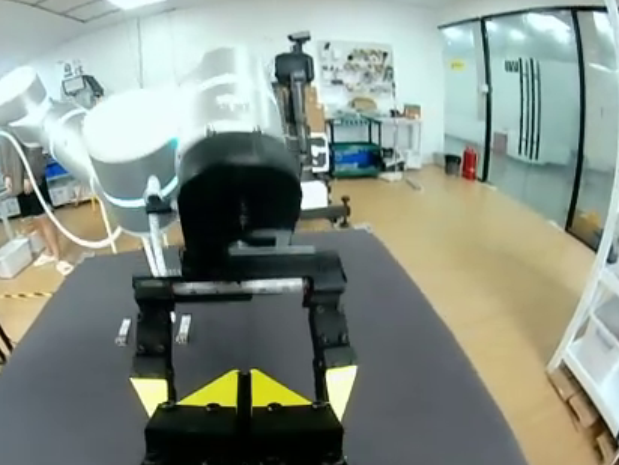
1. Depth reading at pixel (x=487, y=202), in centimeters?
316 cm
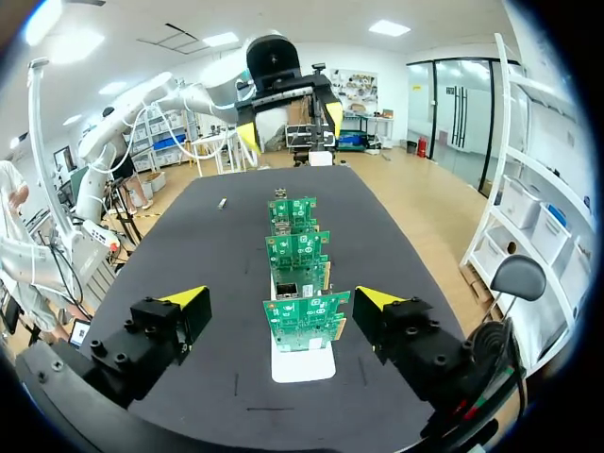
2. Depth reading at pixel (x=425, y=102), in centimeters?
303 cm
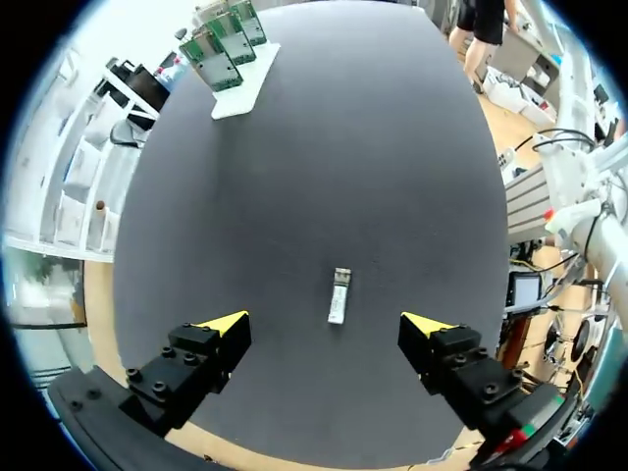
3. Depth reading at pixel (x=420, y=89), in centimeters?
24 cm
